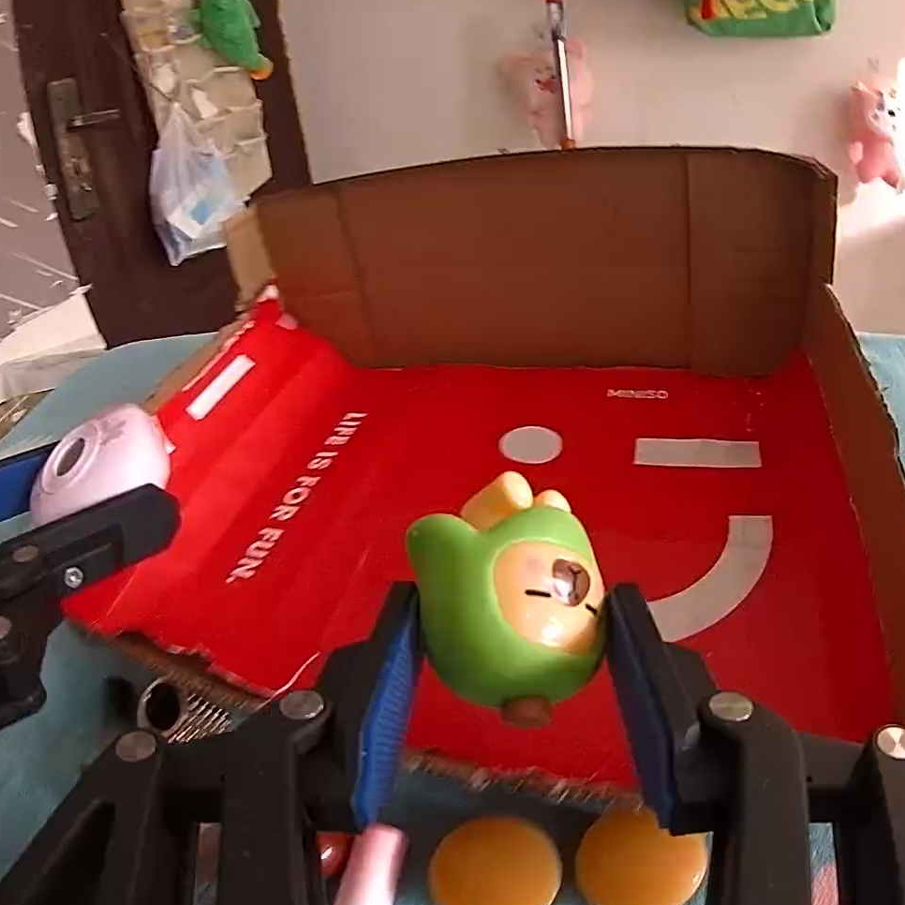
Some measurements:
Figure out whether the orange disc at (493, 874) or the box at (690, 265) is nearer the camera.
The orange disc
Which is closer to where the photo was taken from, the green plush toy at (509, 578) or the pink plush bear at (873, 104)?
The green plush toy
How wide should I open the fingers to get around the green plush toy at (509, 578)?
1.4 inches
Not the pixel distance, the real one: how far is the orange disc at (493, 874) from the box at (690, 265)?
11.8 inches
